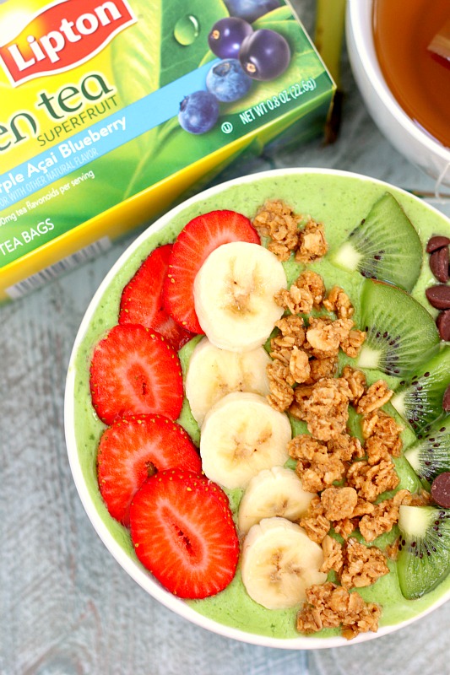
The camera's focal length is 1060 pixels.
the kiwi slice at <393, 330> grasp width (millimetres) = 21
object width the banana slice at <238, 295> (millimetres) = 27
the red strawberry at <184, 533> breadth (millimetres) = 30
the green kiwi fruit at <383, 245>_width (millimetres) = 26
